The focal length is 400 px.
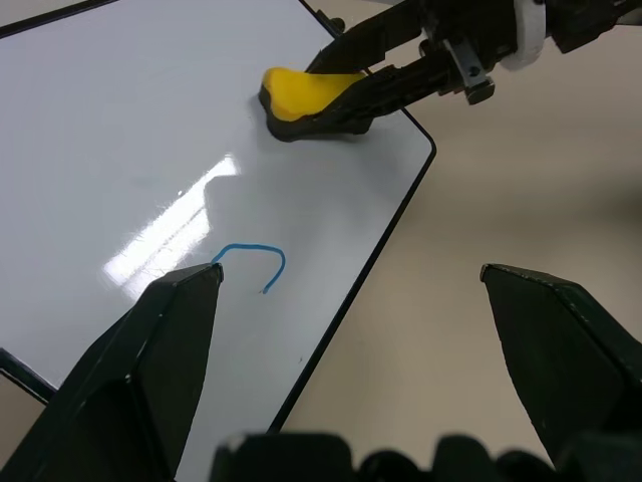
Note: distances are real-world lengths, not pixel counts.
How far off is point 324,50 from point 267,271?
0.432 feet

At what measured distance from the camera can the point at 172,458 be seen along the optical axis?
69mm

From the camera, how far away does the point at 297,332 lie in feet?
0.62

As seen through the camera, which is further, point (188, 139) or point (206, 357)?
point (188, 139)

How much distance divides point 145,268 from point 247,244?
0.156ft

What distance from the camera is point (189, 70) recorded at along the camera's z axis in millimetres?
215

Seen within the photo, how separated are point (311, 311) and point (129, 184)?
0.333ft

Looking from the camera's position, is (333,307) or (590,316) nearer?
(590,316)

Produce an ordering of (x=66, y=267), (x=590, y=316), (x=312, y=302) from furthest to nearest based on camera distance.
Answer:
(x=312, y=302) > (x=66, y=267) > (x=590, y=316)

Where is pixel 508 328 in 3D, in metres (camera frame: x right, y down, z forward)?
(0.044, 0.020, 0.091)

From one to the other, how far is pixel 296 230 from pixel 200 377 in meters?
0.13

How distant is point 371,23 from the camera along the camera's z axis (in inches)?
8.59

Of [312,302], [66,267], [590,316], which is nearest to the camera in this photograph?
[590,316]

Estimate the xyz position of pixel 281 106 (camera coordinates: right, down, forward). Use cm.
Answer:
(-2.1, -7.3, 21.3)

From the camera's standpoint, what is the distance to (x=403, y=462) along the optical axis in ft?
0.18

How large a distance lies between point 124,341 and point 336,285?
0.15 m

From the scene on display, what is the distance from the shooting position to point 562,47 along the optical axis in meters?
0.19

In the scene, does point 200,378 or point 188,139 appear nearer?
point 200,378

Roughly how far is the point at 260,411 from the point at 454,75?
183 mm

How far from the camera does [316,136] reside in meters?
0.24

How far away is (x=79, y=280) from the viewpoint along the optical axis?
149 mm

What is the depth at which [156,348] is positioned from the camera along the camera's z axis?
2.53 inches

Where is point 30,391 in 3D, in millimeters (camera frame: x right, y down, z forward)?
(-95, 49, 129)
